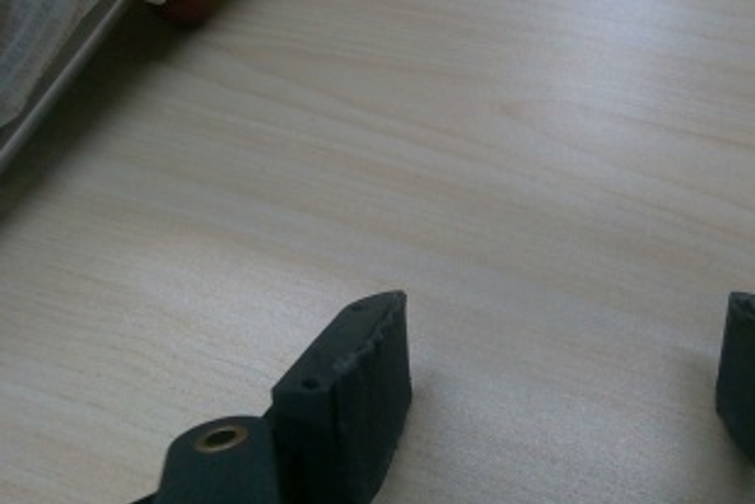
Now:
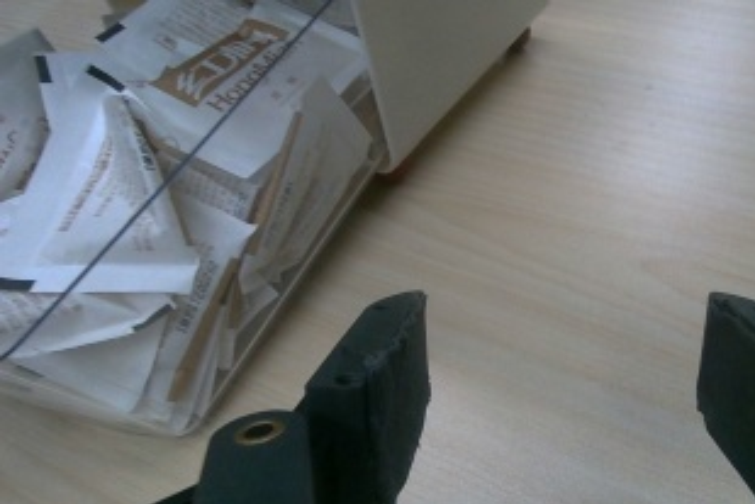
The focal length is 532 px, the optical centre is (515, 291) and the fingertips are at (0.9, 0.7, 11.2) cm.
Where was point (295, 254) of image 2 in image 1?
[9, 107]
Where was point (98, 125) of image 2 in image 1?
out of view
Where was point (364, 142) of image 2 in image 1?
out of view
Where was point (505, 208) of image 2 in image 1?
[336, 51]
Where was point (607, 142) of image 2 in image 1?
out of view
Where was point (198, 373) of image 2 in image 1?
out of view
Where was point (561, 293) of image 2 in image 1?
[398, 147]
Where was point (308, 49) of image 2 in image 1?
out of view
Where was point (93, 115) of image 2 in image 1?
out of view
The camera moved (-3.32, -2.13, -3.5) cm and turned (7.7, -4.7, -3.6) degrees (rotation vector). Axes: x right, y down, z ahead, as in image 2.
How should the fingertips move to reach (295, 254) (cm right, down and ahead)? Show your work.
Same point in image 1: (9, 107)
Lens distortion: small
With the camera's turn undone = (9, 107) rotated by (-7.7, 4.7, 3.6) degrees = (112, 167)
Shift in x = 112 − 295 = -183 px
Pixels from centre = 112 − 515 = -403 px
Depth = (focal length × move right − pixels from centre × move ahead) / shift = (532 × (-3.32) − (-403) × (-3.5)) / (-183) = (-1766.24 − 1410.5) / (-183) = -3176.74 / (-183) = 17.4 cm
Right of the camera = (x − centre x) × depth / focal length = (295 − 515) × 17.4 / 532 = -7.2 cm
Down from the camera = (y − centre y) × depth / focal length = (254 − 291) × 17.4 / 532 = -1.2 cm
Offset = (right, down, depth) − fingertips = (-7.2, -1.2, 17.4) − (0.9, 0.7, 11.2) = (-8.1, -1.9, 6.2) cm
Between the fingers? no
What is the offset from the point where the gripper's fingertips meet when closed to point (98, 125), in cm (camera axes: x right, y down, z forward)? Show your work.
Same point in image 1: out of view, so can't triangulate
Depth ≈ 15.0 cm
Right of the camera ≈ -11.9 cm
Down from the camera ≈ -4.8 cm
Offset = (right, down, depth) − fingertips = (-11.9, -4.8, 15.0) − (0.9, 0.7, 11.2) = (-12.8, -5.5, 3.8) cm
Between the fingers? no
